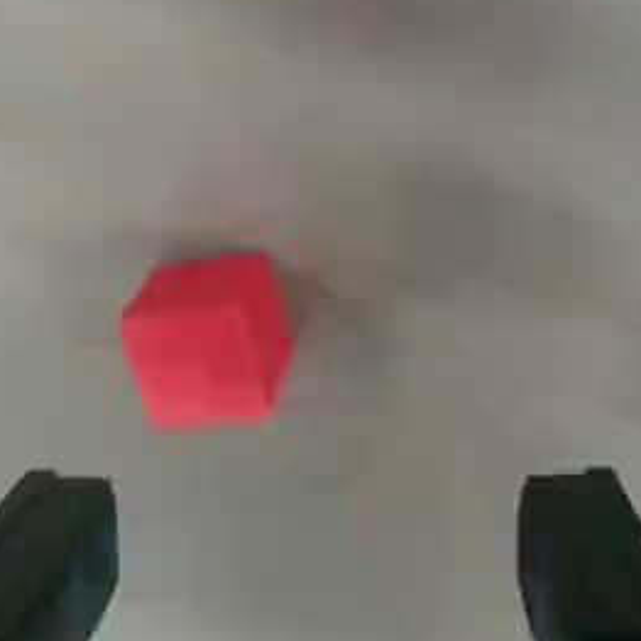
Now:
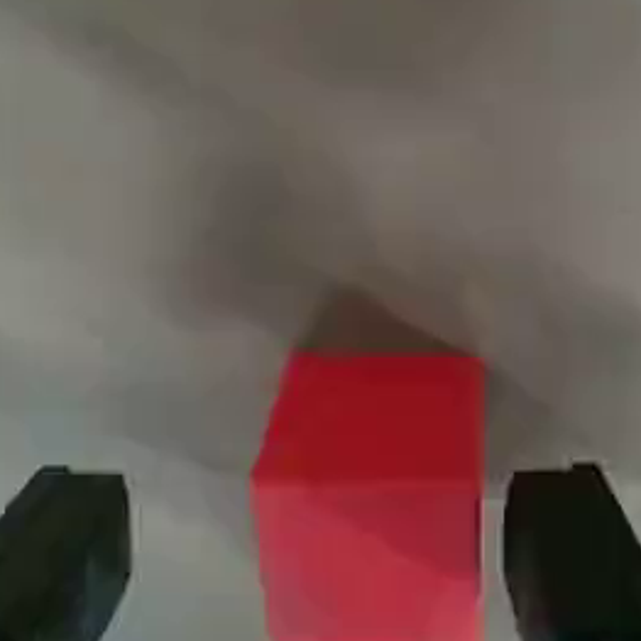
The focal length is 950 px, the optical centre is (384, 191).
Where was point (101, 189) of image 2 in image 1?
[21, 178]
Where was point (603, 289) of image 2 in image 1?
[316, 194]
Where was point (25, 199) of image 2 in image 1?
out of view
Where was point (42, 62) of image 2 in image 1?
out of view
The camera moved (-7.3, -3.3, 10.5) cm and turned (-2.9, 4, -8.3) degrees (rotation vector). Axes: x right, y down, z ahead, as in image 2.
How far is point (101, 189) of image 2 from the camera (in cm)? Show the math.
Match in image 1: (21, 178)
Lens distortion: small
With the camera's turn undone = (21, 178) rotated by (2.9, -4, 8.3) degrees = (-49, 70)
Parallax in x = -49 - 101 = -150 px
Pixels from centre = -49 - 384 = -433 px
Depth = (focal length * move right - pixels from centre * move ahead) / parallax = (950 * (-7.3) - (-433) * 10.5) / (-150) = (-6935 - (-4546.5)) / (-150) = -2388.5 / (-150) = 15.9 cm
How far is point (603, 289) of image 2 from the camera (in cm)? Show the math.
Match in image 1: (316, 194)
Lens distortion: small
With the camera's turn undone = (316, 194) rotated by (2.9, -4, 8.3) degrees = (253, 131)
Parallax in x = 253 - 603 = -350 px
Pixels from centre = 253 - 384 = -131 px
Depth = (focal length * move right - pixels from centre * move ahead) / parallax = (950 * (-7.3) - (-131) * 10.5) / (-350) = (-6935 - (-1375.5)) / (-350) = -5559.5 / (-350) = 15.9 cm
